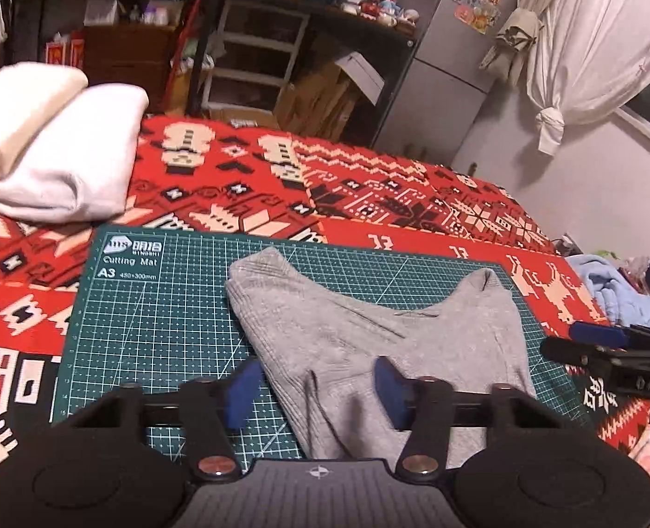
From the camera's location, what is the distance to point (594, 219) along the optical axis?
1.114 meters

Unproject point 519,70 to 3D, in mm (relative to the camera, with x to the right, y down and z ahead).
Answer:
(957, -970, 1305)

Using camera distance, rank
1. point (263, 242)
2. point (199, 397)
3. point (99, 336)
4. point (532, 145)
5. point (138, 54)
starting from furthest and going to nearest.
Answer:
point (532, 145), point (138, 54), point (263, 242), point (99, 336), point (199, 397)

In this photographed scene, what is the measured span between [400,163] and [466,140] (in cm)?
157.7

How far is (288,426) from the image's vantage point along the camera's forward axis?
0.609ft

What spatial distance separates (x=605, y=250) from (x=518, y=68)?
956 millimetres

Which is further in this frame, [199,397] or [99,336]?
[99,336]

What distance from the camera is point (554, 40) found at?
109.9cm

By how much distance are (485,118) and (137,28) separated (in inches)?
74.03

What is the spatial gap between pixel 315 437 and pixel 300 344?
0.059m

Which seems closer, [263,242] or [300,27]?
[263,242]

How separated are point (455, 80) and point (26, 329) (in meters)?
1.902

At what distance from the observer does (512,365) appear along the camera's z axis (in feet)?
0.822

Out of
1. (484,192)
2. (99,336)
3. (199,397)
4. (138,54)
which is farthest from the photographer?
(138,54)

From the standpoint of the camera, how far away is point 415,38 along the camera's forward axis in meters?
1.383

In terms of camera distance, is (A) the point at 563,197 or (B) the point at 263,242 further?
(A) the point at 563,197

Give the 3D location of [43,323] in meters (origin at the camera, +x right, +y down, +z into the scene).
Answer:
(-0.186, 0.036, 0.169)

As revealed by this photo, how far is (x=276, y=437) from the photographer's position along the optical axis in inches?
7.02

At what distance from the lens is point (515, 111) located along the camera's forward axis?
149.3 cm

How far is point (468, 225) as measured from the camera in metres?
0.472

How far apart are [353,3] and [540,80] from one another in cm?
96.7

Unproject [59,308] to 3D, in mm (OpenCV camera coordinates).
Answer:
(-181, 27, 183)

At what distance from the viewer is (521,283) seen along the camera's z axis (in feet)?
1.329
